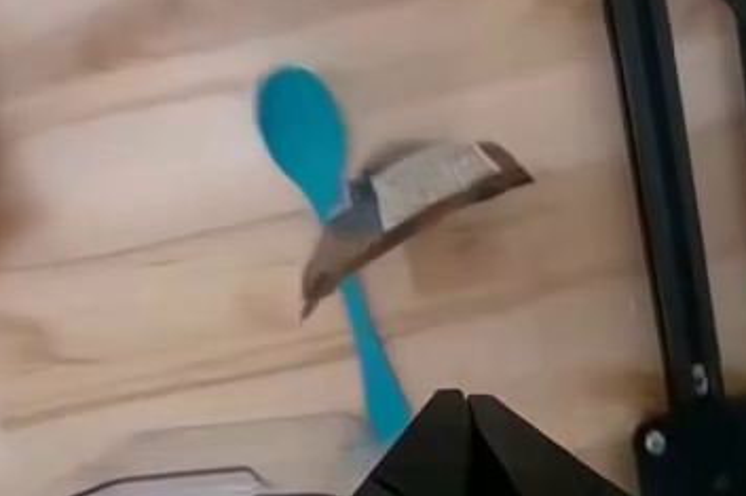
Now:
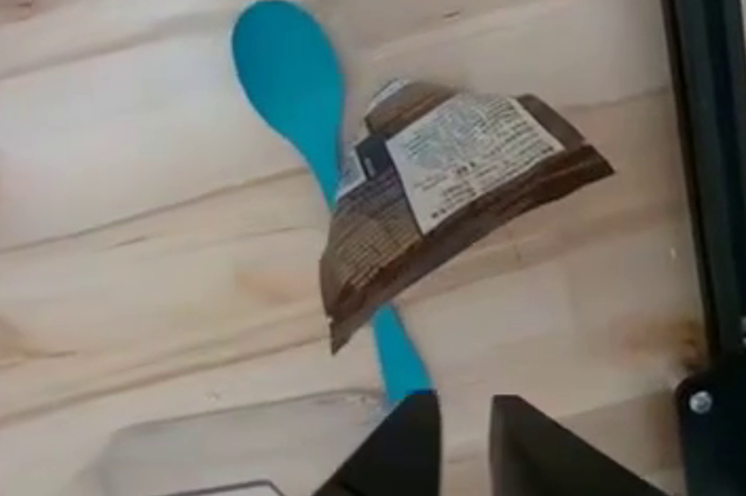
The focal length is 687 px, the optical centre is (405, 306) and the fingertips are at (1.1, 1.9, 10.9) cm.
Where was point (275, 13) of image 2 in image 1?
[296, 80]
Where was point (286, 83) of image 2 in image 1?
[299, 137]
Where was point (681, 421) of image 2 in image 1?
[639, 461]
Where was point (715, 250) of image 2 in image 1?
[666, 301]
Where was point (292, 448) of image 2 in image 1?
[280, 462]
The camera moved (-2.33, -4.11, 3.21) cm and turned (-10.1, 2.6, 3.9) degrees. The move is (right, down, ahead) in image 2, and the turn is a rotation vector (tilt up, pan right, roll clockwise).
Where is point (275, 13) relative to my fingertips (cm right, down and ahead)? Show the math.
Same point in image 1: (296, 80)
Lens distortion: small
Without the rotation = (296, 80) rotated by (10.1, -2.6, -3.9) degrees = (233, -57)
Shift in y = -57 - 13 = -70 px
Pixels from centre = -57 - 306 = -363 px
Depth = (focal length * move down - pixels from centre * move ahead) / shift = (687 * (-4.11) - (-363) * 3.21) / (-70) = (-2823.57 - (-1165.23)) / (-70) = -1658.34 / (-70) = 23.7 cm
Right of the camera = (x - centre x) * depth / focal length = (275 - 405) * 23.7 / 687 = -4.5 cm
Down from the camera = (y - centre y) * depth / focal length = (13 - 306) * 23.7 / 687 = -10.1 cm
From the fingertips = (right, down, depth) - fingertips = (-4.5, -10.1, 23.7) - (1.1, 1.9, 10.9) = (-5.6, -12.0, 12.8) cm
If I closed now, would that point be between the fingertips? no
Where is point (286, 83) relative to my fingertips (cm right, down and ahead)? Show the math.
Same point in image 1: (299, 137)
Lens distortion: small
Without the rotation = (299, 137) rotated by (10.1, -2.6, -3.9) degrees = (243, 9)
Shift in y = 9 - 83 = -74 px
Pixels from centre = 9 - 306 = -297 px
Depth = (focal length * move down - pixels from centre * move ahead) / shift = (687 * (-4.11) - (-297) * 3.21) / (-74) = (-2823.57 - (-953.37)) / (-74) = -1870.2 / (-74) = 25.3 cm
Right of the camera = (x - centre x) * depth / focal length = (286 - 405) * 25.3 / 687 = -4.4 cm
Down from the camera = (y - centre y) * depth / focal length = (83 - 306) * 25.3 / 687 = -8.2 cm
From the fingertips = (right, down, depth) - fingertips = (-4.4, -8.2, 25.3) - (1.1, 1.9, 10.9) = (-5.5, -10.1, 14.4) cm
If I closed now, would that point be between the fingertips? no
